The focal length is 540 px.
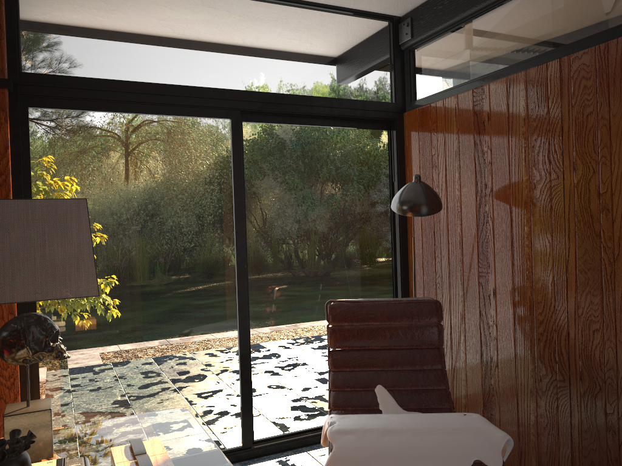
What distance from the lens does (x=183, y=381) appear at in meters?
2.82

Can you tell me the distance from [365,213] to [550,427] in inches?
60.8

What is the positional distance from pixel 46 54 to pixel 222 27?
896 millimetres

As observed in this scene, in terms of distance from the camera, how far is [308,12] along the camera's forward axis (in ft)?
10.3

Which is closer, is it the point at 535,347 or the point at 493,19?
the point at 535,347

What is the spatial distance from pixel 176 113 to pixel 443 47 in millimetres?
1558

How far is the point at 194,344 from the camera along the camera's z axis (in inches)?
112

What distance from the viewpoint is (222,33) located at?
2.92 meters

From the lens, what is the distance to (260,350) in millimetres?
3054

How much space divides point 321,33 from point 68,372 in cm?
230

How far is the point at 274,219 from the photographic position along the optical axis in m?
3.09

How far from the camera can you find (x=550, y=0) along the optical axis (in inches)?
96.0

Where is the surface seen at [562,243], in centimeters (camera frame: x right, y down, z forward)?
(111, 5, 238)

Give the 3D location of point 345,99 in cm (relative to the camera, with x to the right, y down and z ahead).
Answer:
(21, -80, 323)

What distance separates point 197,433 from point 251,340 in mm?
1356

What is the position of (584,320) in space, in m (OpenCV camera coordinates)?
(1.17, 0.38, 2.30)

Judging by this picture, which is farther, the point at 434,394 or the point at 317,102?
the point at 317,102

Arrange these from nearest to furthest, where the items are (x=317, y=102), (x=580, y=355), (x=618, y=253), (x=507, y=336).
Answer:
(x=618, y=253) < (x=580, y=355) < (x=507, y=336) < (x=317, y=102)

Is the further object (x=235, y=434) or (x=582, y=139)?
(x=235, y=434)

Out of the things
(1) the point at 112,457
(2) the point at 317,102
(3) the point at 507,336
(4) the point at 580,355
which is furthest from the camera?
(2) the point at 317,102

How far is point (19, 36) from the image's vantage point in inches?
98.4

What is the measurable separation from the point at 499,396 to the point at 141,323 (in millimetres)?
1864

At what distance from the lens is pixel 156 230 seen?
276 centimetres
